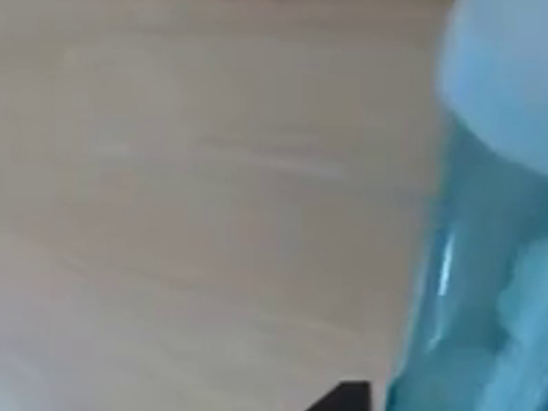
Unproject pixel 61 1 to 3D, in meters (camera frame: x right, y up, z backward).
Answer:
(-0.029, 0.028, -0.133)

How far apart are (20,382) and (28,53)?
0.079 m

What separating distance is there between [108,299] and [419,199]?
72 mm

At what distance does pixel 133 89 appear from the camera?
5.17 inches

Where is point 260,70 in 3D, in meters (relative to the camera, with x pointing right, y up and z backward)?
(-0.001, 0.017, -0.114)

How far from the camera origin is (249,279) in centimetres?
13.1

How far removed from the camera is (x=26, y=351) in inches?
7.34

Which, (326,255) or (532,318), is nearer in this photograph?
(532,318)

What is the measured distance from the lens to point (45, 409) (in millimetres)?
192

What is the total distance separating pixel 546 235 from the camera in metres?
0.081

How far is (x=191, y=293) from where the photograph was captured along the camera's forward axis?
14.2 cm

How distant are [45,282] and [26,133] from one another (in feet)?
0.098

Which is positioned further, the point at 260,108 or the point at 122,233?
the point at 122,233

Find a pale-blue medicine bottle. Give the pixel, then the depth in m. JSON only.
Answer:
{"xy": [541, 291], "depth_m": 0.083}

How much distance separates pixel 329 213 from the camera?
0.115 meters

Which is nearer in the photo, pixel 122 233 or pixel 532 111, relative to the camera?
pixel 532 111

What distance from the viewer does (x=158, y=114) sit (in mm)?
130
